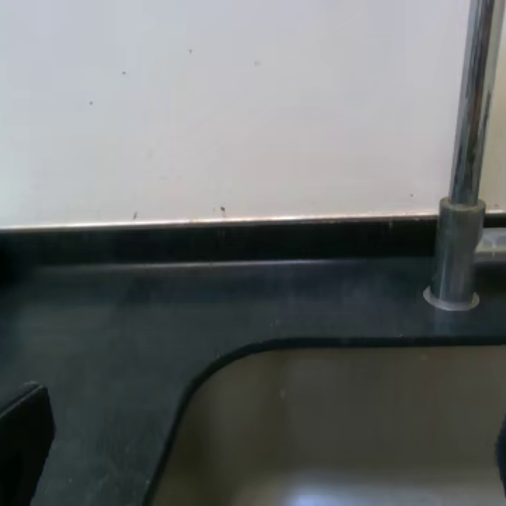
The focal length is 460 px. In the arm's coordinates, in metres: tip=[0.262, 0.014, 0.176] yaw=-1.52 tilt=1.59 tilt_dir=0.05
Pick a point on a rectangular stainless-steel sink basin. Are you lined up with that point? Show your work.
Rectangular stainless-steel sink basin: at (319, 427)
Where the gripper would land, going straight down: below the image
Error right in the image: about 0.010 m
Error up in the image: about 0.186 m
Image right, in the arm's axes = (cos(yaw), sin(yaw)) = (cos(-1.52), sin(-1.52)) = (0.051, -0.999)
Image up, in the arm's axes = (-sin(yaw), cos(yaw)) = (0.999, 0.051)
Move = error right * image right + error up * image up = 0.010 * (0.051, -0.999) + 0.186 * (0.999, 0.051) = (0.186, -0.001) m
Target = tip + move = (0.262, 0.014) + (0.186, -0.001) = (0.448, 0.013) m
Distance to move = sqrt(0.186^2 + (-0.001)^2) = 0.186 m
Lined up (within 0.02 m)? 0.186 >= 0.02, so no
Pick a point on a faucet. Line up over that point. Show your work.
Faucet: at (468, 245)
Where the gripper would land, going straight down: below the image
Error right in the image: about 0.149 m
Error up in the image: about 0.280 m
Image right, in the arm's axes = (cos(yaw), sin(yaw)) = (cos(-1.52), sin(-1.52)) = (0.051, -0.999)
Image up, in the arm's axes = (-sin(yaw), cos(yaw)) = (0.999, 0.051)
Move = error right * image right + error up * image up = 0.149 * (0.051, -0.999) + 0.280 * (0.999, 0.051) = (0.287, -0.135) m
Target = tip + move = (0.262, 0.014) + (0.287, -0.135) = (0.549, -0.121) m
Distance to move = sqrt(0.287^2 + (-0.135)^2) = 0.317 m
Lined up before moving (within 0.02 m)? 0.317 >= 0.02, so no
